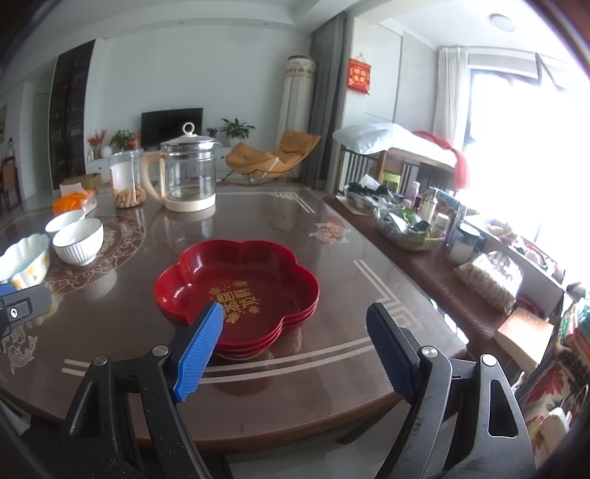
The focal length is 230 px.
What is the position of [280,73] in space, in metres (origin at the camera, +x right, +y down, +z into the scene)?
(-0.156, -2.302, 2.436)

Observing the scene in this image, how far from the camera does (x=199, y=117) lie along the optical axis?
2.42 meters

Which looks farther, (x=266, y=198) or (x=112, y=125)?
(x=112, y=125)

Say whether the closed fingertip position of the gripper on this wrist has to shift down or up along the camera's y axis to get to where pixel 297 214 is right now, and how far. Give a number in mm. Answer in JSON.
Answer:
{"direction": "up", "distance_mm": 111}

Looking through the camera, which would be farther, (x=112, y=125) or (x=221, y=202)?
(x=112, y=125)

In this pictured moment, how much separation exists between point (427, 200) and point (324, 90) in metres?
2.17

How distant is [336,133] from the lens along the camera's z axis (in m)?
1.95

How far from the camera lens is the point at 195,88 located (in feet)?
7.35

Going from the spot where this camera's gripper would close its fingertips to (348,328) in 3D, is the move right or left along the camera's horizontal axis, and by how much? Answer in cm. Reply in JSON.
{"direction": "right", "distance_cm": 6.9}

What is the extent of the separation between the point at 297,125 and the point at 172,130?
5.311 ft

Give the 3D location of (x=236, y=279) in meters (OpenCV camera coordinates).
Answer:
(-0.074, 0.047, 0.292)

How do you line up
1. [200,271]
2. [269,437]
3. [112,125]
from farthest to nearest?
[112,125]
[200,271]
[269,437]

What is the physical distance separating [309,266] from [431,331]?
22.0 centimetres

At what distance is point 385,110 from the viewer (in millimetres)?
2263

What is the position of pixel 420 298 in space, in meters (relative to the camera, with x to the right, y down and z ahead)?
(0.209, 0.089, 0.323)

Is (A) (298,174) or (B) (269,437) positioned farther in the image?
(A) (298,174)

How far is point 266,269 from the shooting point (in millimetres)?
311

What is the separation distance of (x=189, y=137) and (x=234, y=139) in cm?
248.6

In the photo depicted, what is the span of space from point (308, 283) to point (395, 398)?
168 mm

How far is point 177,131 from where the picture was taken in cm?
241.3

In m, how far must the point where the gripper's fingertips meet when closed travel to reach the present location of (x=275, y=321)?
0.12

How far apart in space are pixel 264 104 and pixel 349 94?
117.0 centimetres

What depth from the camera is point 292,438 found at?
0.15 meters

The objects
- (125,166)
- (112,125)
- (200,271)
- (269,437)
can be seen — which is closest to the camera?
(269,437)

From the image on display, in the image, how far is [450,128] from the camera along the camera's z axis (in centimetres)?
217.4

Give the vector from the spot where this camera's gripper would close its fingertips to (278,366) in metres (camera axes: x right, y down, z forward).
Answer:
(-0.015, 0.089, 0.079)

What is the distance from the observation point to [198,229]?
452mm
